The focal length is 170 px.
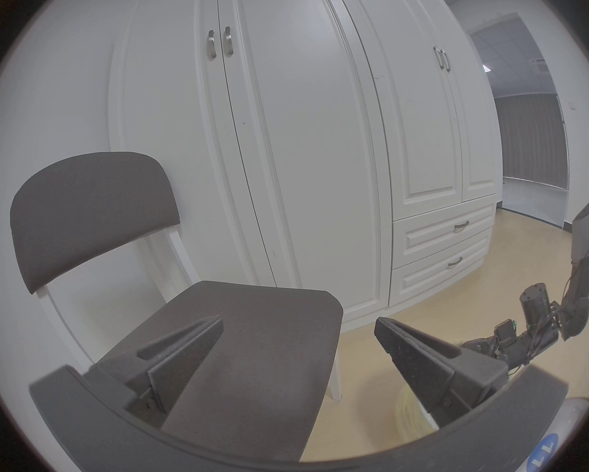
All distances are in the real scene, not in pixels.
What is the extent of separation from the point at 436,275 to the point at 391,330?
0.794 meters

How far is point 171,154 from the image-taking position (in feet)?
1.137

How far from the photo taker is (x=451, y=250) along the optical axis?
0.565 meters

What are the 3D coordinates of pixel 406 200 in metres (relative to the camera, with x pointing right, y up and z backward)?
(0.356, 0.113, -0.469)

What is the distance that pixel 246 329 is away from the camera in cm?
22.3

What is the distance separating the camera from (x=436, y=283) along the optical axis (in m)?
0.618

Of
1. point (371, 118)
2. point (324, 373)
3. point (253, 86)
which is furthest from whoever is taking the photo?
point (371, 118)

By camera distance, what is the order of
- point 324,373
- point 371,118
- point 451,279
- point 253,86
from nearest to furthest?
point 324,373 < point 253,86 < point 371,118 < point 451,279

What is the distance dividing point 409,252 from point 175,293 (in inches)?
32.27

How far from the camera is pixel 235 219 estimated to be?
1.392ft

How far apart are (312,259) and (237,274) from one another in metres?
0.224

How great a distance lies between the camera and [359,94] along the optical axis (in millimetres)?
355

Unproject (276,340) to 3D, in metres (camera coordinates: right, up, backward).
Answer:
(-0.024, -0.136, -0.198)

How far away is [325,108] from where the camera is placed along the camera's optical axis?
1.189ft

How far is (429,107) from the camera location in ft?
1.242

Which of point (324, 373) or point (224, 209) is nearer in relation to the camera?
point (324, 373)

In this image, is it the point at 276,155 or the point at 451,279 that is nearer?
the point at 276,155

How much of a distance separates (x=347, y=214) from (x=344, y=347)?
51.3 centimetres

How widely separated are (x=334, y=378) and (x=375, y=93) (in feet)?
2.503

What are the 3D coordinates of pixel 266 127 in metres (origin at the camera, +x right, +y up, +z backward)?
(-0.068, 0.262, -0.364)

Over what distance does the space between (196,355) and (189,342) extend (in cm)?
1.0

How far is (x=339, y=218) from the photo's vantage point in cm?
46.1

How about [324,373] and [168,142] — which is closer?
[324,373]
